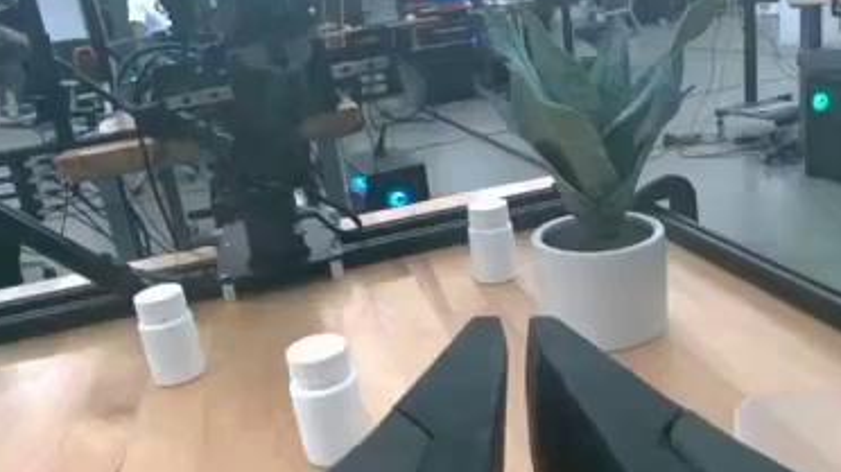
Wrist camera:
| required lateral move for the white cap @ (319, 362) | Left |
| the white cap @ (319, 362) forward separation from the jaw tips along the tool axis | 26 centimetres |
